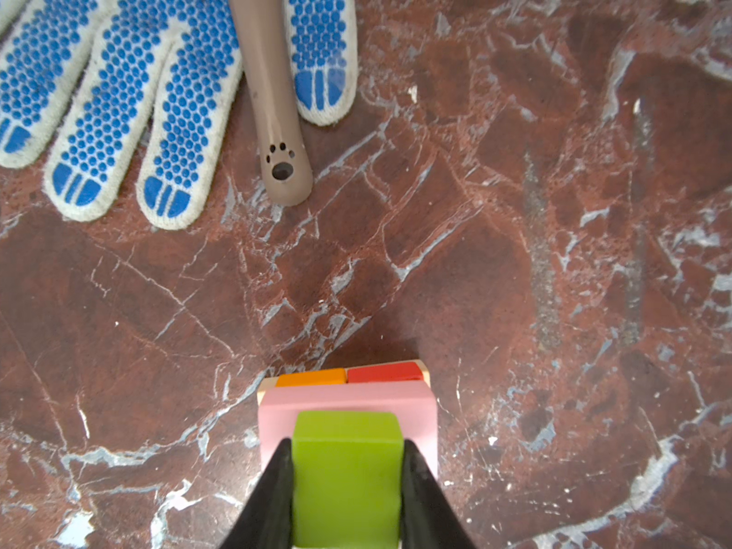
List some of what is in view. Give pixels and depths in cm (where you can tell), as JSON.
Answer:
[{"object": "green cube", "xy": [346, 485], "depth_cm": 8.1}, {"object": "glove", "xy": [105, 95], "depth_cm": 12.2}, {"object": "scoop", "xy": [277, 119], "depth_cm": 12.5}, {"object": "orange block", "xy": [312, 376]}]

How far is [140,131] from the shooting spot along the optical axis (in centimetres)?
12.5

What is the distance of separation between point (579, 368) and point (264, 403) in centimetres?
14.9

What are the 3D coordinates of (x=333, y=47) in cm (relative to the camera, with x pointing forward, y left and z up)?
(12.9, 1.4, 8.8)

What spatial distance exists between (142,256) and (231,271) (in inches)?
1.59

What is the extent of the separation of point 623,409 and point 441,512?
14.8 centimetres

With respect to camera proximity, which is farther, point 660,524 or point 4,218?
point 660,524

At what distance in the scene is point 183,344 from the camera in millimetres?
139

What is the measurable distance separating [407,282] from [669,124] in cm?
13.8

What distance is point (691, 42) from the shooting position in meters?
0.151

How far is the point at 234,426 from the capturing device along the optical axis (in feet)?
0.474

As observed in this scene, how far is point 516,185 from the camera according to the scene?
0.488 feet

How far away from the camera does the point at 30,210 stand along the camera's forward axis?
127 millimetres

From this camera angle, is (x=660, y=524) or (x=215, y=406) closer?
(x=215, y=406)

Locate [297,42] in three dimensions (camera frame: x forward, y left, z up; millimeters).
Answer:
(128, 29, 91)

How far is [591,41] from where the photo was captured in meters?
0.147

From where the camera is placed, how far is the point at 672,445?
0.168 metres
